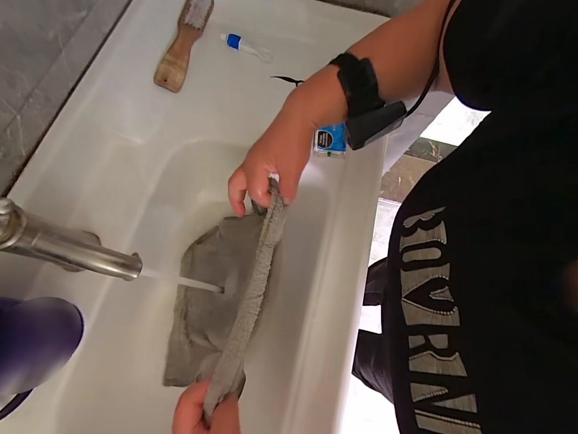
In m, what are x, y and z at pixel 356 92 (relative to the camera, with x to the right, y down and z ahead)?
(0.076, -0.140, 0.307)

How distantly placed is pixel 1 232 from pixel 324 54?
54.4 centimetres

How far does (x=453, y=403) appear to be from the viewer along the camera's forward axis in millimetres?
190

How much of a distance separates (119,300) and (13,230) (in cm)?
24.6

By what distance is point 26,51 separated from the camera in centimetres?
29.6

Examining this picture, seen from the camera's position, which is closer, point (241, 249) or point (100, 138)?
point (100, 138)

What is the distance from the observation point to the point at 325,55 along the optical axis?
51.9cm

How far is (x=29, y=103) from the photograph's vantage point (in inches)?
12.55

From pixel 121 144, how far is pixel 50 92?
10.4cm

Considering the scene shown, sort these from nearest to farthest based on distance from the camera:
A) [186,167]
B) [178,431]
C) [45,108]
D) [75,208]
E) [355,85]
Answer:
1. [178,431]
2. [355,85]
3. [45,108]
4. [75,208]
5. [186,167]

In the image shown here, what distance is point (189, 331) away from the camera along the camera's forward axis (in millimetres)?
464

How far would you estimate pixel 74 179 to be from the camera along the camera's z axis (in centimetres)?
39.3

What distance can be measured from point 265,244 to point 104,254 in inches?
7.04

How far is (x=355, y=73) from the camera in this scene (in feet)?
0.983

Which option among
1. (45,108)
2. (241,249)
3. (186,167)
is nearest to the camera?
(45,108)

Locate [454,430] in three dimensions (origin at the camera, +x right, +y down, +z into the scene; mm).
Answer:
(109, 140, 183)

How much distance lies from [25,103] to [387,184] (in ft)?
3.863

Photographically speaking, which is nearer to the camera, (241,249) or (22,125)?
(22,125)

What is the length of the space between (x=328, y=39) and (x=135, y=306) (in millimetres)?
607

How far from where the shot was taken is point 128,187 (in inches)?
16.93

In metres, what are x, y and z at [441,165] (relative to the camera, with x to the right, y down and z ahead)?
(0.167, -0.057, 0.302)

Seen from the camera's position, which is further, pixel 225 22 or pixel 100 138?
pixel 225 22

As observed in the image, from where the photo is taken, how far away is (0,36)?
270mm
